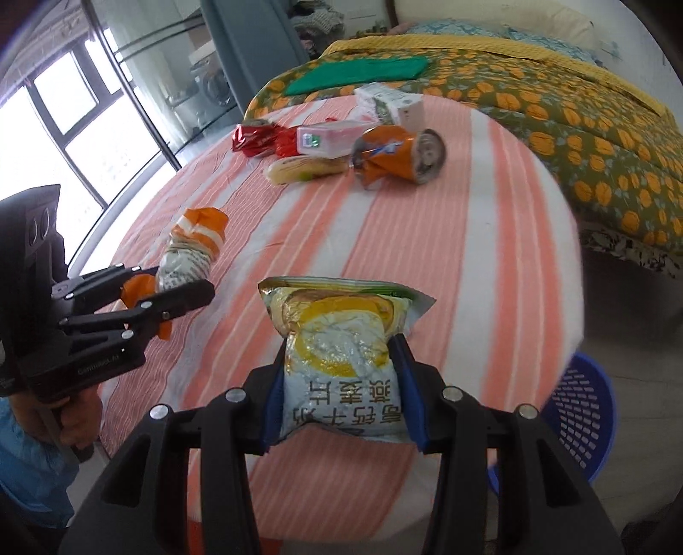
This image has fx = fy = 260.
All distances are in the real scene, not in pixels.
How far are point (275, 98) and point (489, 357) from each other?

70.4 cm

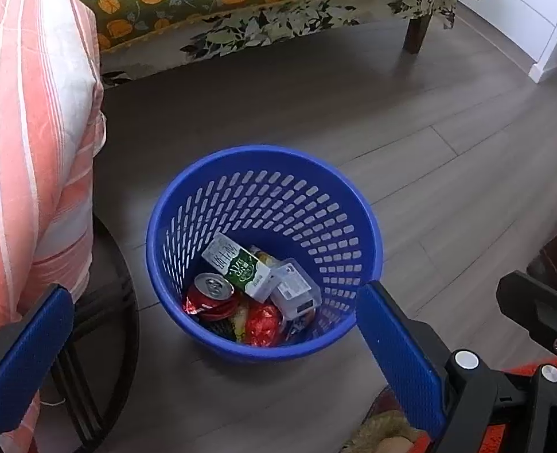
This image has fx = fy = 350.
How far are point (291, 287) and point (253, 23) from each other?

52.3 cm

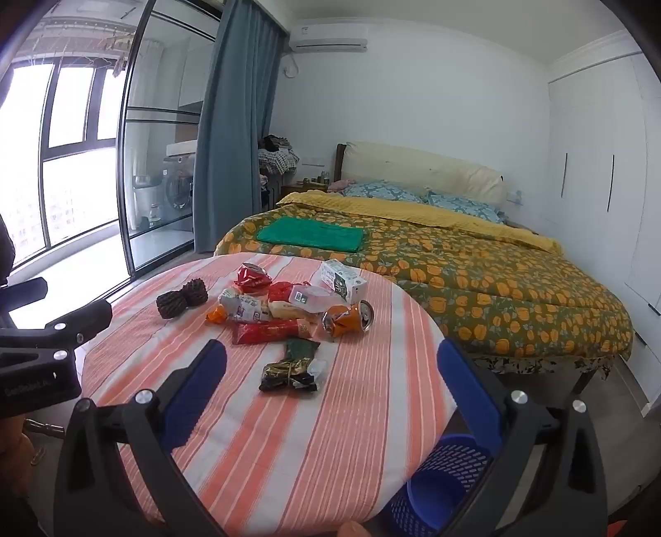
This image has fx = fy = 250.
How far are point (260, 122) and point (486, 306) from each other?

267.8 cm

